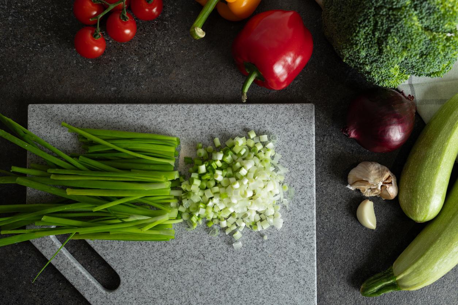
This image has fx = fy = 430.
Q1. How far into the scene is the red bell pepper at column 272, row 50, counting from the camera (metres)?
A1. approx. 0.440m

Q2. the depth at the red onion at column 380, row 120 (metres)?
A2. approx. 0.446m

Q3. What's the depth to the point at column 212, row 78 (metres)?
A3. approx. 0.491m

